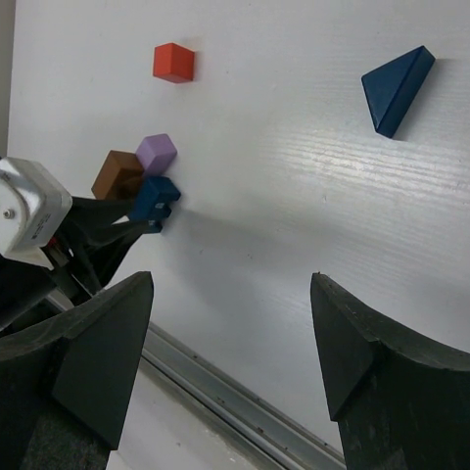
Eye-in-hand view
Input: Is the dark blue triangular block at (398,88)'s pixel column index in the image lower than the red cube at (174,62)'s?
Output: no
Input: If you average the pixel positions of the red cube at (174,62) and the dark blue triangular block at (398,88), is the result to the left or right of the dark blue triangular block at (398,88)?
Output: left
Input: Should the photographer's focus distance for the red cube at (174,62) be set nearer or farther compared with that for the dark blue triangular block at (398,88)?
Output: farther
